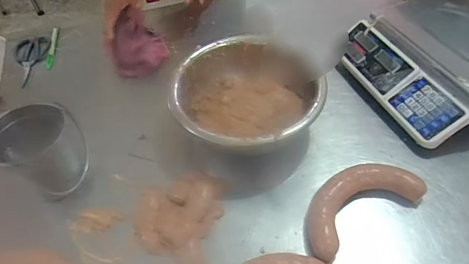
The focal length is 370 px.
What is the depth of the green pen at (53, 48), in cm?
96.1
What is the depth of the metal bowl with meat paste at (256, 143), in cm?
71.2
